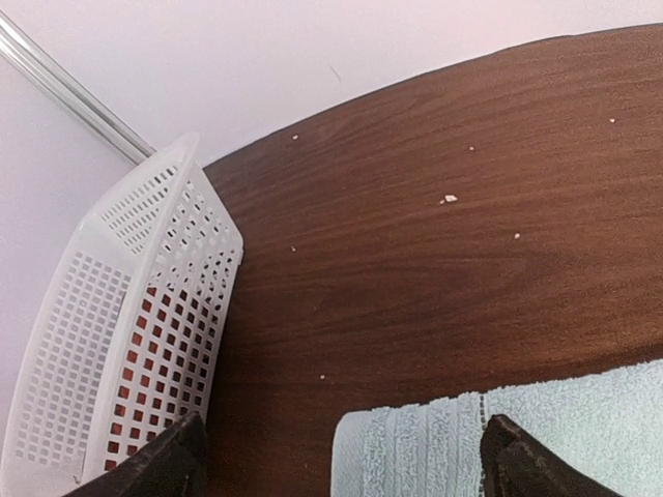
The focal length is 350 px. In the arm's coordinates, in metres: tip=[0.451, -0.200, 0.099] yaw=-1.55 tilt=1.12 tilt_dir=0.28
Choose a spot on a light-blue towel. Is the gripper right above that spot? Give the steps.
Light-blue towel: at (599, 421)
Where the gripper would land: (420, 454)
Error right in the picture ≈ 0.087 m
Error up in the picture ≈ -0.001 m
Picture right, in the arm's axes = (cos(yaw), sin(yaw)) = (cos(-1.55), sin(-1.55)) = (0.021, -1.000)
Picture up, in the arm's axes = (-sin(yaw), cos(yaw)) = (1.000, 0.021)
Move = error right × picture right + error up × picture up = 0.087 × (0.021, -1.000) + (-0.001) × (1.000, 0.021) = (0.001, -0.087) m
New position = tip + move = (0.451, -0.200) + (0.001, -0.087) = (0.452, -0.287) m
Length of the move = √(0.001² + (-0.087)²) = 0.087 m
Lined up (within 0.02 m)? 0.087 ≥ 0.02, so no
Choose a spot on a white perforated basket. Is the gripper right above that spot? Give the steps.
White perforated basket: at (120, 357)
Where the gripper would land: (420, 454)
Error right in the picture ≈ -0.118 m
Error up in the picture ≈ 0.033 m
Picture right, in the arm's axes = (cos(yaw), sin(yaw)) = (cos(-1.55), sin(-1.55)) = (0.021, -1.000)
Picture up, in the arm's axes = (-sin(yaw), cos(yaw)) = (1.000, 0.021)
Move = error right × picture right + error up × picture up = -0.118 × (0.021, -1.000) + 0.033 × (1.000, 0.021) = (0.031, 0.119) m
New position = tip + move = (0.451, -0.200) + (0.031, 0.119) = (0.482, -0.081) m
Length of the move = √(0.031² + 0.119²) = 0.123 m
Lined up (within 0.02 m)? 0.123 ≥ 0.02, so no
